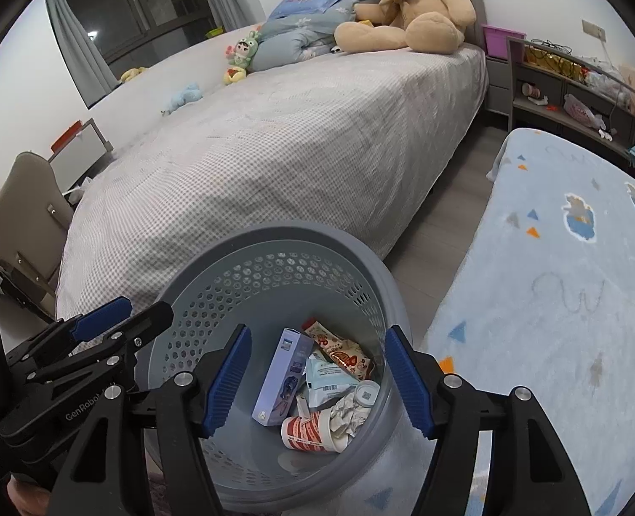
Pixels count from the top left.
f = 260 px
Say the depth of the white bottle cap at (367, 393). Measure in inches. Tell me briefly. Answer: In camera coordinates, the white bottle cap at (367, 393) has a depth of 12.3 inches.
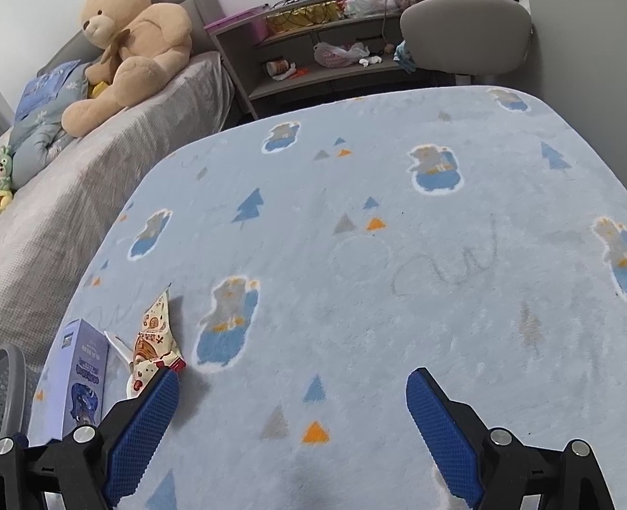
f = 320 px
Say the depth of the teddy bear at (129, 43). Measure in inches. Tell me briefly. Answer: In camera coordinates, the teddy bear at (129, 43) has a depth of 41.8 inches.
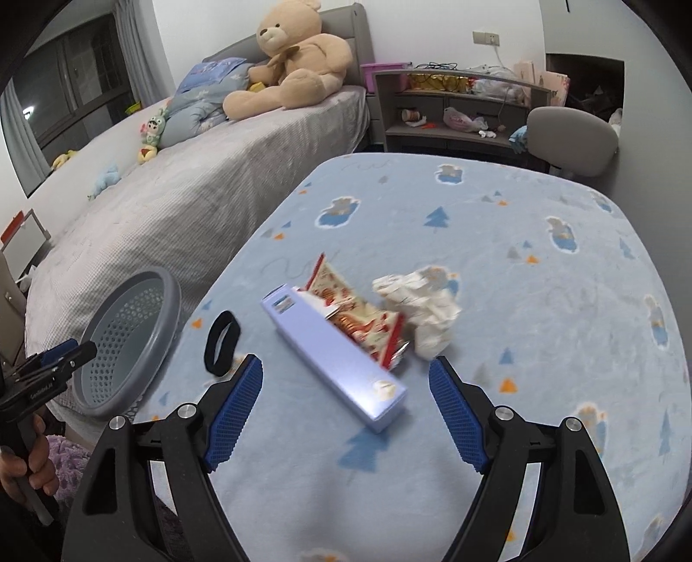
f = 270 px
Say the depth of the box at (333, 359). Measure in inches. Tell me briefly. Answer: In camera coordinates, the box at (333, 359) has a depth of 7.4 inches.
